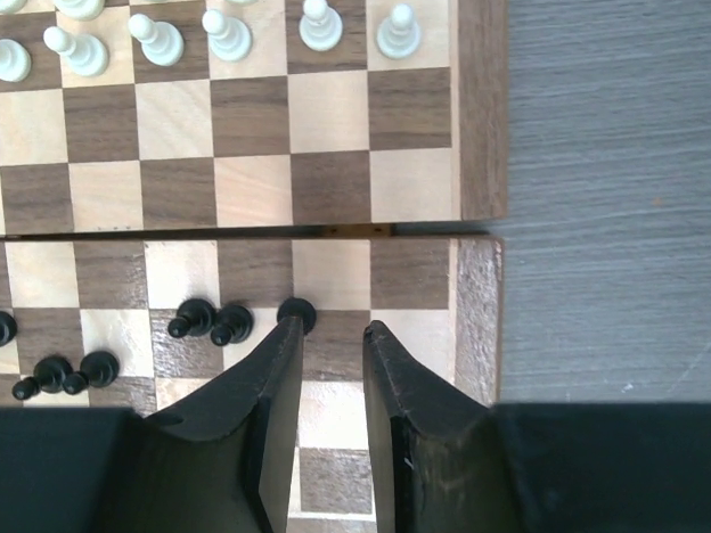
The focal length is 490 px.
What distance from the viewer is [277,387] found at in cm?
9.2

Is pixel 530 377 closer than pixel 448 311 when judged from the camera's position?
No

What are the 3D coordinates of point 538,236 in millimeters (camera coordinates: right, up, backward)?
(79, 13, -216)

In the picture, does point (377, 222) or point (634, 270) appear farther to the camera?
point (634, 270)

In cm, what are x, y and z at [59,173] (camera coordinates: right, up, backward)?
(-12.1, 3.8, -19.6)

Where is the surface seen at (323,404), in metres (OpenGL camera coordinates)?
(-0.013, -0.057, -0.203)

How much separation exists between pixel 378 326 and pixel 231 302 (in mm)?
85

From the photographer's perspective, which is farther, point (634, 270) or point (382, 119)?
point (634, 270)

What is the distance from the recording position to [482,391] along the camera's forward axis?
0.655 feet

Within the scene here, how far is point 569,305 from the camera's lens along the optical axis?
0.716ft

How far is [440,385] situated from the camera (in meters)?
0.093

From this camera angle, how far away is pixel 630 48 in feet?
0.672

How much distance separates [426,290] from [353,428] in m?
0.065

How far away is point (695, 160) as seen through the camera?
208 mm

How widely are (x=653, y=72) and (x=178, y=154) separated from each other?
19.6 centimetres

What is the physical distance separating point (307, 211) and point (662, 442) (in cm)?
16.8

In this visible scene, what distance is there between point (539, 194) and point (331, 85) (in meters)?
0.099

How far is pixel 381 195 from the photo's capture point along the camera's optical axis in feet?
0.623

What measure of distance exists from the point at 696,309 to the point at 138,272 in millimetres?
238

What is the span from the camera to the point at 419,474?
0.172 feet

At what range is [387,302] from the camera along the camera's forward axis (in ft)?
0.643
